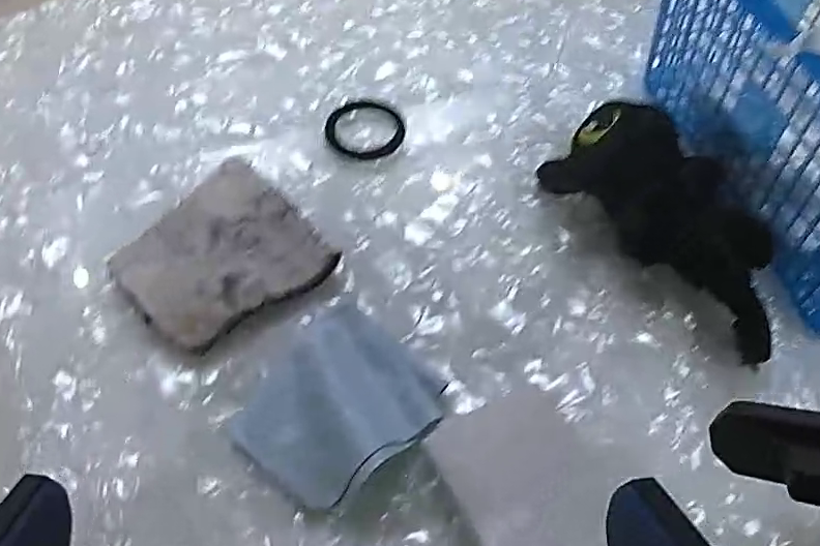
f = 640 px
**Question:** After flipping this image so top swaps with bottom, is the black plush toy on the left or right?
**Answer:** right

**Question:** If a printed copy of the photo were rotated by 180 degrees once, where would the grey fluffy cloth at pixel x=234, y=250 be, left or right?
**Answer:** right

